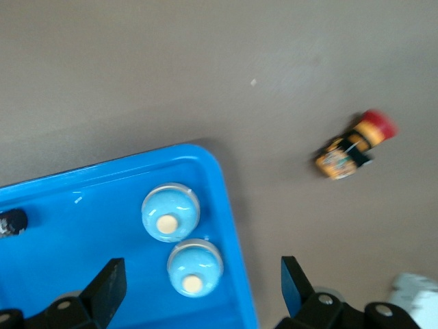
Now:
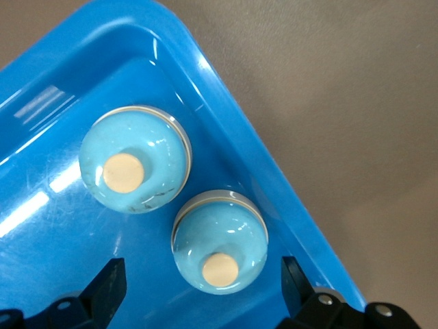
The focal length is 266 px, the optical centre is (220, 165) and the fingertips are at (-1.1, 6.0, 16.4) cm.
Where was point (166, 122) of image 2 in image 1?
[193, 201]
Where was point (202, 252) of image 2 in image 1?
[185, 272]
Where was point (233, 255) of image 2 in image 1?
[201, 278]
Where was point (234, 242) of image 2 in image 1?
[203, 272]
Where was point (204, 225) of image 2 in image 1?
[191, 258]
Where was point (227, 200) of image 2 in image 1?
[206, 248]
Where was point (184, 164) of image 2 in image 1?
[194, 225]
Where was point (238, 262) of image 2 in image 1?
[202, 283]
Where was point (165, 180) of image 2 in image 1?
[183, 232]
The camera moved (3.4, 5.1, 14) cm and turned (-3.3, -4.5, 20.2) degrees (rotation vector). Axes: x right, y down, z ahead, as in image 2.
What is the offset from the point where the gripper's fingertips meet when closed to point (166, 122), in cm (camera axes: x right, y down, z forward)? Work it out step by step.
Match in image 1: (193, 201)
Lens distortion: small
Corrected for the turn = (193, 201) rotated by (3.3, 4.5, -20.2) degrees = (225, 189)
Parallax in y = 189 - 122 = 67 px
Pixels from centre = 189 - 165 = 24 px
Depth = (focal length × move down - pixels from centre × move ahead) / parallax = (266 × 5.1 - 24 × 14) / 67 = (1356.6 - 336) / 67 = 1020.6 / 67 = 15.2 cm
Right of the camera = (x - centre x) × depth / focal length = (166 - 220) × 15.2 / 266 = -3.1 cm
Down from the camera = (y - centre y) × depth / focal length = (122 - 165) × 15.2 / 266 = -2.5 cm
From the fingertips = (right, down, depth) - fingertips = (-3.1, -2.5, 15.2) - (-1.1, 6.0, 16.4) = (-2.0, -8.5, -1.2) cm
If I closed now, would that point be between the fingertips? no
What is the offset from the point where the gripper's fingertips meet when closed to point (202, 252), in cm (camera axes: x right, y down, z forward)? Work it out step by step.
Match in image 1: (185, 272)
Lens distortion: small
Corrected for the turn = (185, 272) rotated by (3.3, 4.5, -20.2) degrees = (242, 256)
Parallax in x = 242 - 202 = 40 px
Pixels from centre = 242 - 220 = 22 px
Depth = (focal length × move right - pixels from centre × move ahead) / parallax = (266 × 3.4 - 22 × 14) / 40 = (904.4 - 308) / 40 = 596.4 / 40 = 14.9 cm
Right of the camera = (x - centre x) × depth / focal length = (202 - 220) × 14.9 / 266 = -1.0 cm
Down from the camera = (y - centre y) × depth / focal length = (252 - 165) × 14.9 / 266 = 4.9 cm
From the fingertips = (right, down, depth) - fingertips = (-1.0, 4.9, 14.9) - (-1.1, 6.0, 16.4) = (0.1, -1.1, -1.5) cm
If I closed now, would that point be between the fingertips? maybe
